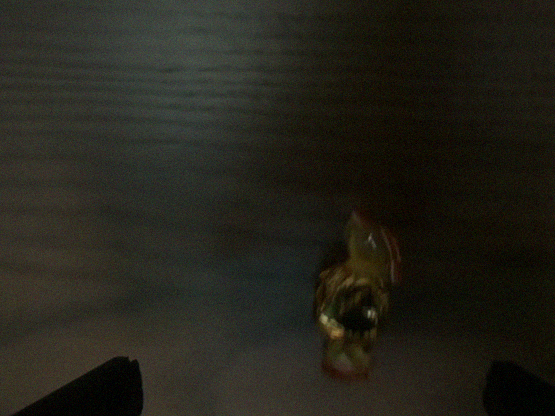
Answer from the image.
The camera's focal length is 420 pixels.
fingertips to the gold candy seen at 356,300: 0.010 m to the right, 0.006 m up, 0.017 m forward.
